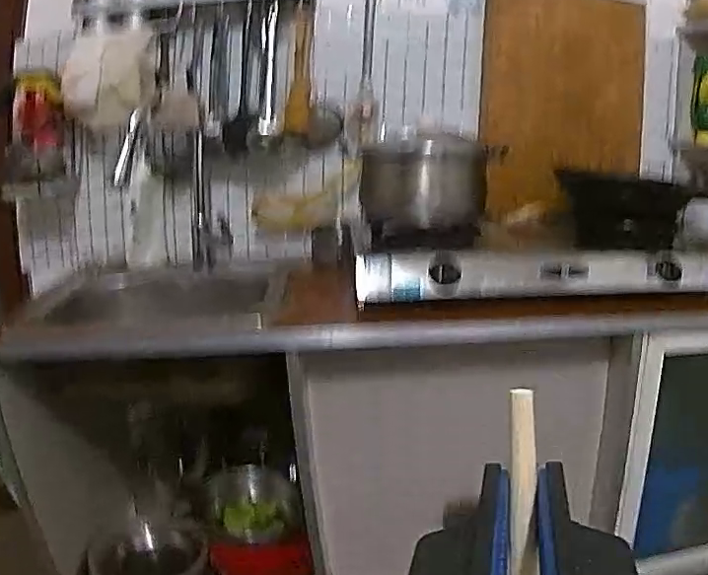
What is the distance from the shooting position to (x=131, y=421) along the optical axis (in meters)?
1.560

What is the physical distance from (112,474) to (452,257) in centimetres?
101.8

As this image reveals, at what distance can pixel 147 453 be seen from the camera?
150.3 cm

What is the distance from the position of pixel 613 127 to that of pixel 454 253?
0.718m

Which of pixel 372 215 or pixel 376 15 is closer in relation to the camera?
pixel 372 215

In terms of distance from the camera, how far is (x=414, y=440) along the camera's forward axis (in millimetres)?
1066

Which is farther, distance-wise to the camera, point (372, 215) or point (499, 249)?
point (372, 215)

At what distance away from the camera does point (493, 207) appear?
1.449 m

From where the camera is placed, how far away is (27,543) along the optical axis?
1.505 m

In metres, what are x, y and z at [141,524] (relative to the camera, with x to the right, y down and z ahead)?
(-0.512, 0.511, 1.261)

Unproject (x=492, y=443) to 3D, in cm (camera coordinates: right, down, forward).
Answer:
(25.0, 28.7, 107.7)

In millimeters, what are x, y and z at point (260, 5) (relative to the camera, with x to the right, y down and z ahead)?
(-246, -637, 1288)

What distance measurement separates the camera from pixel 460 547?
8.9 centimetres

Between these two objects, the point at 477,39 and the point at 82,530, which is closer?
the point at 82,530

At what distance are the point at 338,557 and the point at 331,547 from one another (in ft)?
0.090

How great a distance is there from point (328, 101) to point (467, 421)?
2.667ft

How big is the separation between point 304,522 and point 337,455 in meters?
0.225

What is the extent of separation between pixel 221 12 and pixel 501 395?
1041mm

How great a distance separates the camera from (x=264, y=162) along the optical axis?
4.660 feet

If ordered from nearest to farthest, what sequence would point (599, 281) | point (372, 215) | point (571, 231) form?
point (599, 281), point (372, 215), point (571, 231)

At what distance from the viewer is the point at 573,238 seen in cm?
116.5

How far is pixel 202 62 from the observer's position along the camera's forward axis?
1.337 metres

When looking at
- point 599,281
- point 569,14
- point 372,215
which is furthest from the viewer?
point 569,14
